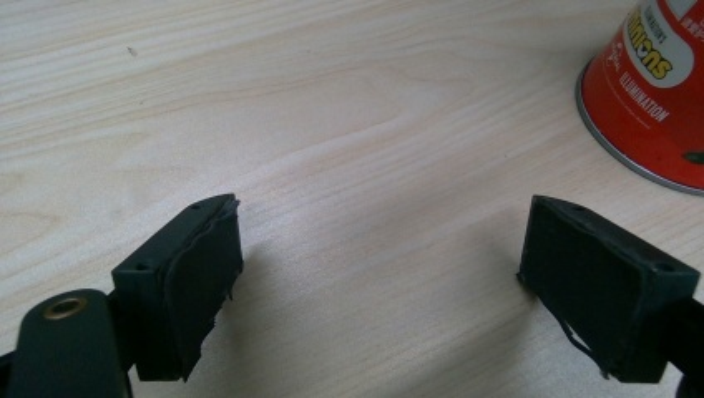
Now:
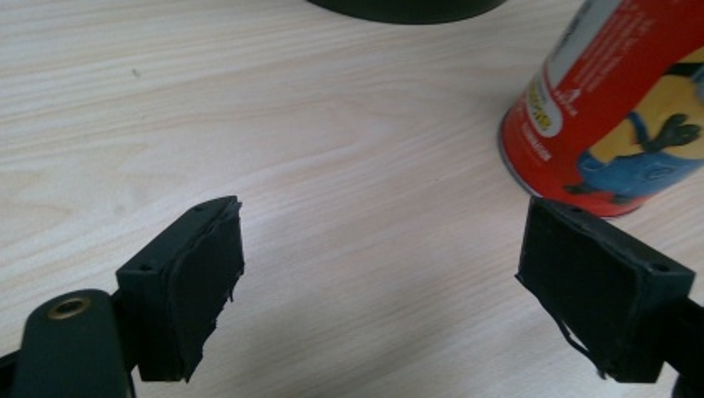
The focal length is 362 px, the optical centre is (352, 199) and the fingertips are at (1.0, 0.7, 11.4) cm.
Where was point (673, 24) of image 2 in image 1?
out of view
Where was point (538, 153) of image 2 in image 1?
[648, 112]
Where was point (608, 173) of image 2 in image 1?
out of view
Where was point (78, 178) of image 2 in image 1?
[68, 178]
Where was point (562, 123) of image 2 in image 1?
[692, 64]
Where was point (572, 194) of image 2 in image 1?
[696, 164]
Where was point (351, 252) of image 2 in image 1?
[405, 254]
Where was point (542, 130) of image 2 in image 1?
[655, 79]
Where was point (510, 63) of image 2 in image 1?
[579, 10]
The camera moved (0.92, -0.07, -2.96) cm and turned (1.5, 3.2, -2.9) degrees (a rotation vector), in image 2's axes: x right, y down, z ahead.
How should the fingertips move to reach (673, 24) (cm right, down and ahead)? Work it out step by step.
In image 1: out of view, so can't triangulate
Depth ≈ 9.1 cm
Right of the camera = (x - centre x) × depth / focal length = (673 - 352) × 9.1 / 362 = 8.1 cm
Down from the camera = (y - centre y) × depth / focal length = (24 - 199) × 9.1 / 362 = -4.4 cm
From the fingertips = (right, down, depth) - fingertips = (8.1, -4.4, 9.1) - (1.0, 0.7, 11.4) = (7.1, -5.1, -2.3) cm
Would the fingertips close on that exact spot? no
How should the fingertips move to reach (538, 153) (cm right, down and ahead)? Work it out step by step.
In image 1: (648, 112)
Lens distortion: small
Corrected for the turn = (648, 112) rotated by (-1.5, -3.2, 2.9) degrees = (618, 139)
Shift in x = 618 - 538 = 80 px
Pixels from centre = 618 - 352 = 266 px
Depth = (focal length × move right - pixels from centre × move ahead) / shift = (362 × 0.92 - 266 × (-2.96)) / 80 = (333.04 - (-787.36)) / 80 = 1120.4 / 80 = 14.0 cm
Right of the camera = (x - centre x) × depth / focal length = (538 - 352) × 14.0 / 362 = 7.2 cm
Down from the camera = (y - centre y) × depth / focal length = (153 - 199) × 14.0 / 362 = -1.8 cm
From the fingertips = (right, down, depth) - fingertips = (7.2, -1.8, 14.0) - (1.0, 0.7, 11.4) = (6.2, -2.5, 2.6) cm
Would the fingertips close on that exact spot? no
